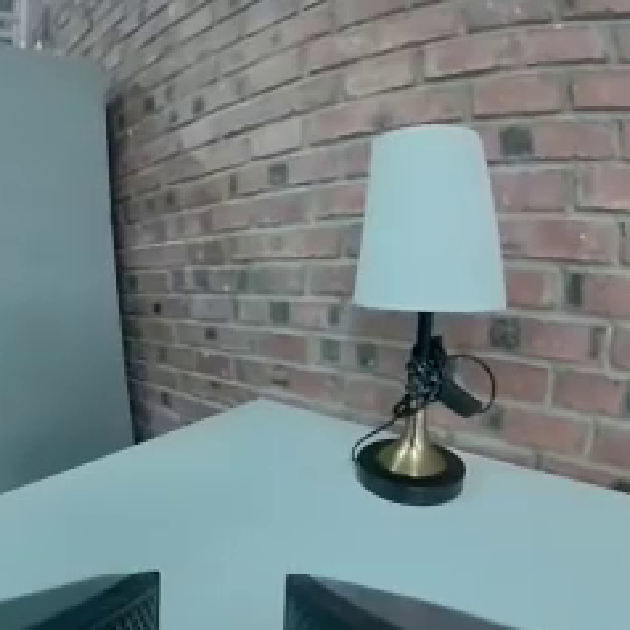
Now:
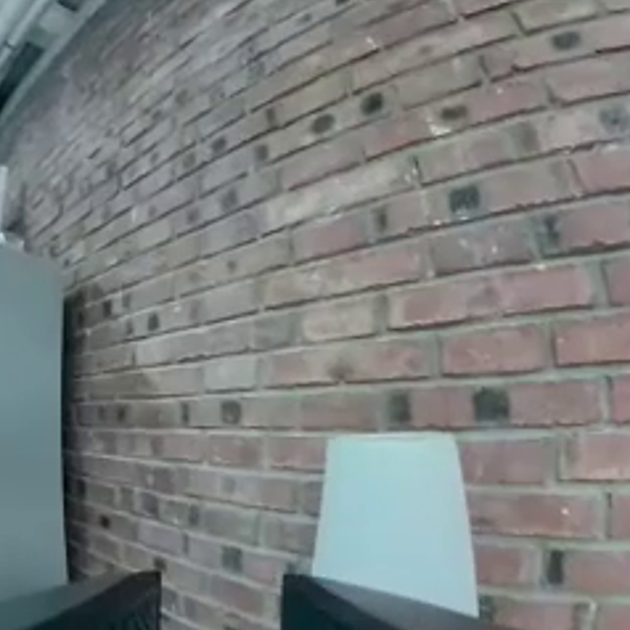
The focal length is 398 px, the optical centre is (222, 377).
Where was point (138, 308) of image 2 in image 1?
[182, 96]
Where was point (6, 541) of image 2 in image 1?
[68, 325]
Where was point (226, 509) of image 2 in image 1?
[274, 266]
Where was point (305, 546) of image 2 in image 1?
[347, 287]
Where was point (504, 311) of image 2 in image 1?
[527, 61]
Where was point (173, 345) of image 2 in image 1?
[219, 122]
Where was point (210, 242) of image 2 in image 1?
[252, 21]
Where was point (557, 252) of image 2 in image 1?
[573, 15]
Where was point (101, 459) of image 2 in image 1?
[152, 248]
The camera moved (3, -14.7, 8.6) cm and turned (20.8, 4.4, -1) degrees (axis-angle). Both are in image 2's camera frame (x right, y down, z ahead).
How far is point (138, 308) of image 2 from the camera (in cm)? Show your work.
Same point in image 1: (182, 96)
Lens distortion: too large to triangulate
Estimated depth ~ 77.2 cm
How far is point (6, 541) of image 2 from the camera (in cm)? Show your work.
Same point in image 1: (68, 325)
Lens distortion: too large to triangulate
Estimated depth ~ 70.9 cm
